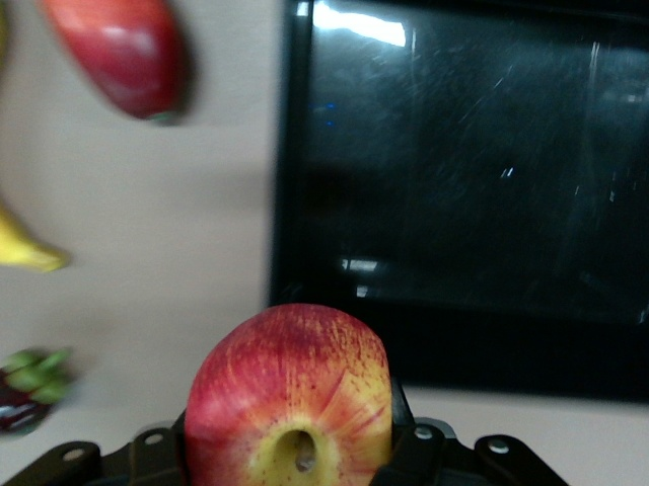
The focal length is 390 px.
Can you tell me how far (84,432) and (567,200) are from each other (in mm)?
478

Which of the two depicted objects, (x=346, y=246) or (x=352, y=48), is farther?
(x=346, y=246)

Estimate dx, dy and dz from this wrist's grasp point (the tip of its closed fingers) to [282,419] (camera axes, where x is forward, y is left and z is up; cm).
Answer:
(-4.9, 0.3, 1.1)

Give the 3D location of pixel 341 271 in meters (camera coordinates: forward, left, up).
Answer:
(0.315, -0.011, -0.020)

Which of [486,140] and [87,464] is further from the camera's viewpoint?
[486,140]

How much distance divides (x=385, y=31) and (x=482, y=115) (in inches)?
3.44

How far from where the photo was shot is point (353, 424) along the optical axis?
0.386 feet

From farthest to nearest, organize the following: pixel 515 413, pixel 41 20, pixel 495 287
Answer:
pixel 515 413 > pixel 495 287 > pixel 41 20

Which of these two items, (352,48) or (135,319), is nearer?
(352,48)

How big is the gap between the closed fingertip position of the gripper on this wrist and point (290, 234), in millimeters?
157

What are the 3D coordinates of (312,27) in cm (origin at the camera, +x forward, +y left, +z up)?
(25.4, 1.0, 14.3)

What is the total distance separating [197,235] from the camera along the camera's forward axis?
30.6 centimetres

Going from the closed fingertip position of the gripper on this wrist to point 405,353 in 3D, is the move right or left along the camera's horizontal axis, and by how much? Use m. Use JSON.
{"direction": "right", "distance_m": 0.063}

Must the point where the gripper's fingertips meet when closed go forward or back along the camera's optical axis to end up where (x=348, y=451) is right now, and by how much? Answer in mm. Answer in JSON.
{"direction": "back", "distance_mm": 46}

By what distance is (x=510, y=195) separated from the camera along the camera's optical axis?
29.4 cm

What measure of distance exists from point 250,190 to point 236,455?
0.689 ft

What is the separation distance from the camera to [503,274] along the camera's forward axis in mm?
316

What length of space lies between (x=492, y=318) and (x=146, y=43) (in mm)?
308

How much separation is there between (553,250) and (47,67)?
1.282ft

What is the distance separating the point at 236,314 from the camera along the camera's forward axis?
33.1 cm

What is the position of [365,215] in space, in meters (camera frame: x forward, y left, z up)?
(0.299, -0.029, 0.024)

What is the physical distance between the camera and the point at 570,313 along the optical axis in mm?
327

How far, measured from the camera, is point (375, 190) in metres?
0.292

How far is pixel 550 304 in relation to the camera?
1.065 feet

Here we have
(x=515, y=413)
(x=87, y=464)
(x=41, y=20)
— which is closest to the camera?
(x=87, y=464)

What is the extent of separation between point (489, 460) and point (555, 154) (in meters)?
0.253

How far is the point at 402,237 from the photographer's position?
1.001ft
